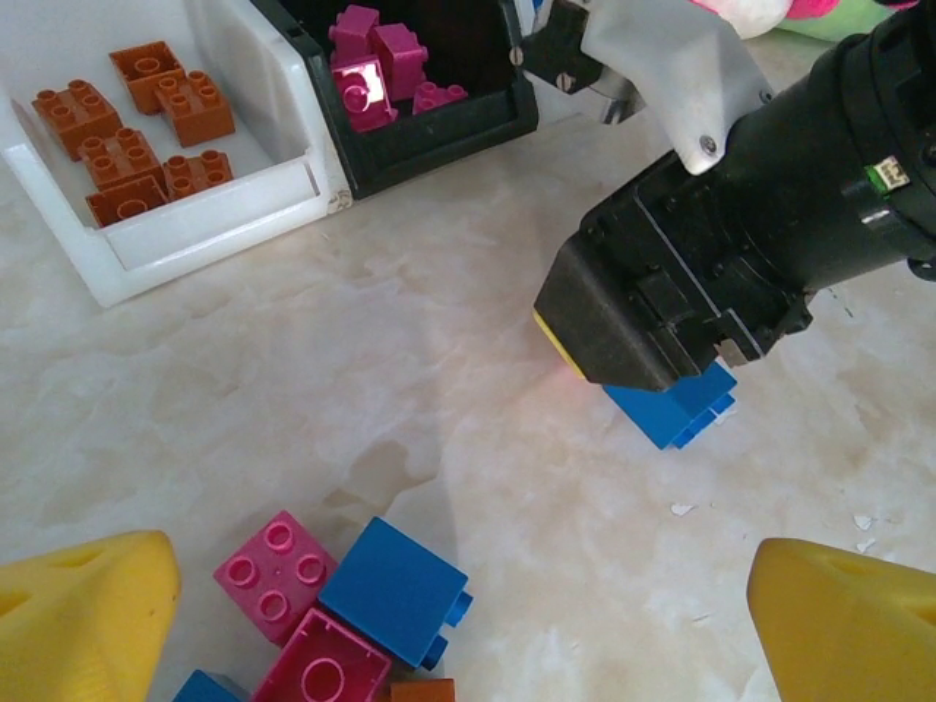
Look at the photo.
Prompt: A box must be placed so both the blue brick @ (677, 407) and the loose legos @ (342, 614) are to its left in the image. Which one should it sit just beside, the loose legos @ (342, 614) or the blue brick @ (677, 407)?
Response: The blue brick

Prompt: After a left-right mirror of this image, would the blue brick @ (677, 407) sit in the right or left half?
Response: Left

